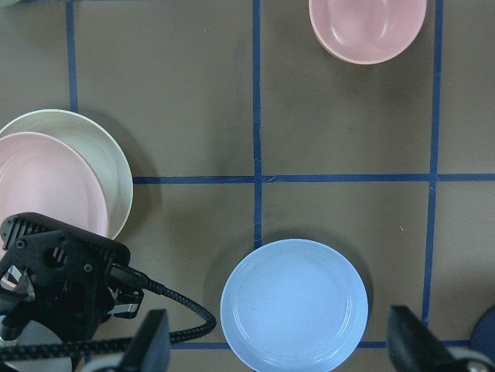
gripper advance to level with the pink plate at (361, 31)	32.7 cm
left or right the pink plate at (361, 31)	right
